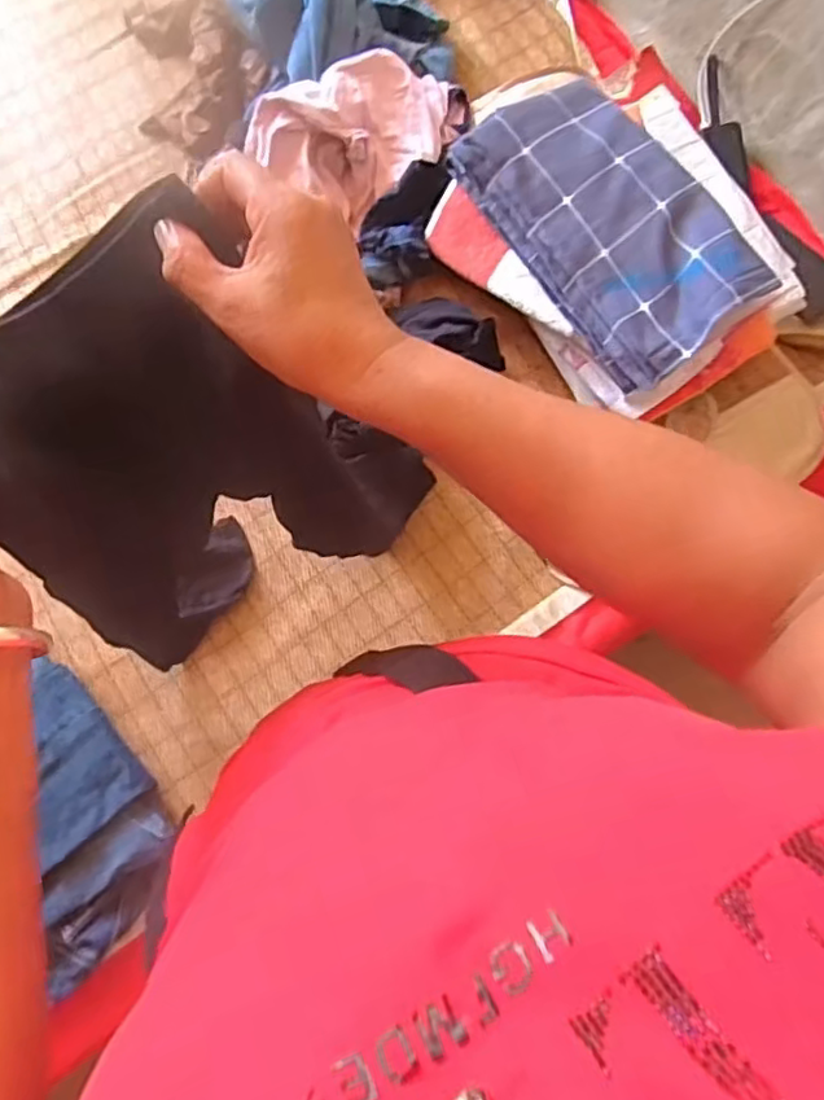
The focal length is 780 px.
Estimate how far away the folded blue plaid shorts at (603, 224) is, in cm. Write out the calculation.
Endpoints: (493, 110), (692, 375)
True size ≈ 37.6 cm
Size in the image = √((692 - 493)² + (375 - 110)²) = 331 px
Depth = focal length · true size / size in the image = 780 · 37.6 / 331 = 88.6 cm
